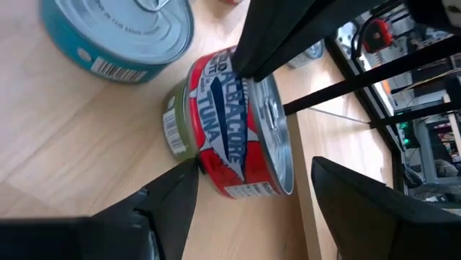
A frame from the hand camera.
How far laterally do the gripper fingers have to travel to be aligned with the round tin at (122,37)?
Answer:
left 7.0 cm
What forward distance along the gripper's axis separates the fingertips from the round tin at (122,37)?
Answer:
roughly 4.5 cm
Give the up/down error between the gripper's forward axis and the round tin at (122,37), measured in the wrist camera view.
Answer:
up 5.8 cm
